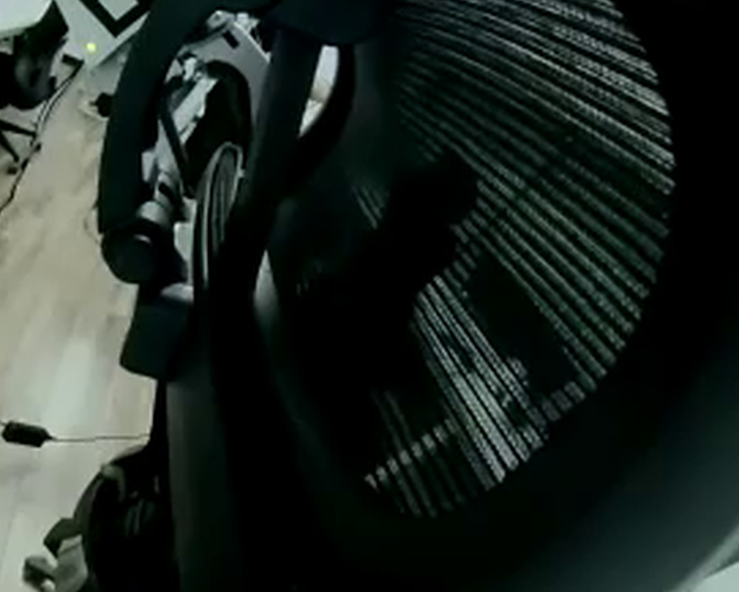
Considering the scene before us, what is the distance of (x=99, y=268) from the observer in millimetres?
1506

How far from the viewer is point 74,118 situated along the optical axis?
2.44 m

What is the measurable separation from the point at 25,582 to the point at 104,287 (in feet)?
3.85

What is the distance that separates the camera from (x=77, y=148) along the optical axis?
7.046 feet

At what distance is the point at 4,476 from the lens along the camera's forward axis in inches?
26.81

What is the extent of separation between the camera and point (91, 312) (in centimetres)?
130.2

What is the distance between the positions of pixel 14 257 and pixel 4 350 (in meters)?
0.49

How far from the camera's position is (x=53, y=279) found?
4.212ft

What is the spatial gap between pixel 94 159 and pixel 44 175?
0.48 metres

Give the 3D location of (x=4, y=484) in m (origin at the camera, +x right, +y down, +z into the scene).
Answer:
(-0.881, 0.410, 0.667)

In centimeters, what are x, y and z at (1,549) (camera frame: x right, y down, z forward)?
(-81.3, 52.9, 55.2)

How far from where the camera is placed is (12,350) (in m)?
0.95

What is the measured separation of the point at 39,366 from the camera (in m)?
0.99

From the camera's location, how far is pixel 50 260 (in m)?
1.34

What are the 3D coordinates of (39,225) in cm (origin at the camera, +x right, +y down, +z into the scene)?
(-133.9, -40.6, 144.8)
